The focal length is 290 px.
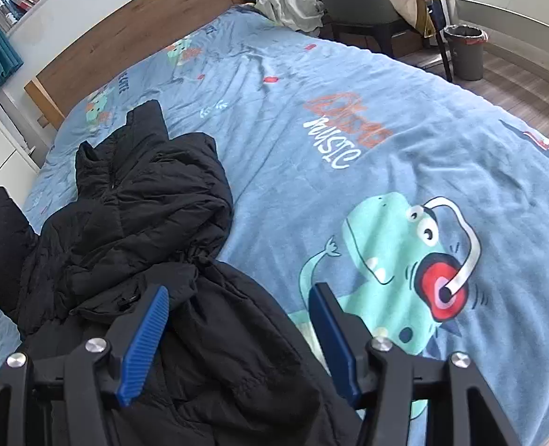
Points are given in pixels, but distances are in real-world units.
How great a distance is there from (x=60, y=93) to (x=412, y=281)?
2.041 meters

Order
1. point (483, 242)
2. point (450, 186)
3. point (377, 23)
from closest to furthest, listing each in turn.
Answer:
point (483, 242), point (450, 186), point (377, 23)

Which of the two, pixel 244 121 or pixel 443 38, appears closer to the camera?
pixel 244 121

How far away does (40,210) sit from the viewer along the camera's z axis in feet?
2.566

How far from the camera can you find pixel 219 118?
617mm

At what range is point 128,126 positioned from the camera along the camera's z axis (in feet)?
1.886

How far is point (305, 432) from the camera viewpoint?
0.503 ft

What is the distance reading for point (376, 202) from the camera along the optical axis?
31.1 cm

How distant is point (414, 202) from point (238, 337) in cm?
22.8

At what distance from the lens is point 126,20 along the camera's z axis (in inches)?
47.35

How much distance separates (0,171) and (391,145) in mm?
1883

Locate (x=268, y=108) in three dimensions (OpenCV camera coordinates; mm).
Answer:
(-9, -229, 550)

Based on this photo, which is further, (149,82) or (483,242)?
(149,82)

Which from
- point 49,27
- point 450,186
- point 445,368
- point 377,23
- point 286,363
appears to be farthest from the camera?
point 49,27

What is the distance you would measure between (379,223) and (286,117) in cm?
29.7

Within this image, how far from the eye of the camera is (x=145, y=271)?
29.8 cm

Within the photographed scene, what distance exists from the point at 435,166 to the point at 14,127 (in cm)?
228.5

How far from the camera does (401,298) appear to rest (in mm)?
240

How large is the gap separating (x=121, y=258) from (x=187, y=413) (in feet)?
0.651

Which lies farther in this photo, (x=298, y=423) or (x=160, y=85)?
(x=160, y=85)

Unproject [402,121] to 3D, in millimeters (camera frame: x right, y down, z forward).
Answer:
(195, -147, 383)

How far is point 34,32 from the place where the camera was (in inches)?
40.31

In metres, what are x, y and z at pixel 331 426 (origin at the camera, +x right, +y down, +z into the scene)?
(0.042, 0.133, 0.154)
